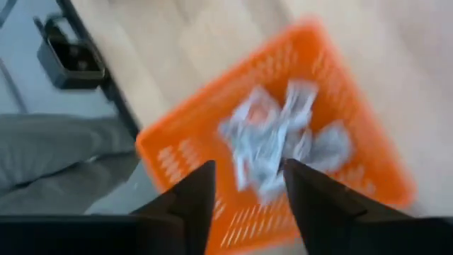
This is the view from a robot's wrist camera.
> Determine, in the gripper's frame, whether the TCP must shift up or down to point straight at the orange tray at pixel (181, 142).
In the tool frame, the vertical direction toward the orange tray at pixel (181, 142) is down.
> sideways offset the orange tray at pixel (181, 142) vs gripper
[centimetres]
5.3 centimetres to the left to line up with the orange tray at pixel (181, 142).
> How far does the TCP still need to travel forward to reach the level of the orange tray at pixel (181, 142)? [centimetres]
10.1 centimetres more.
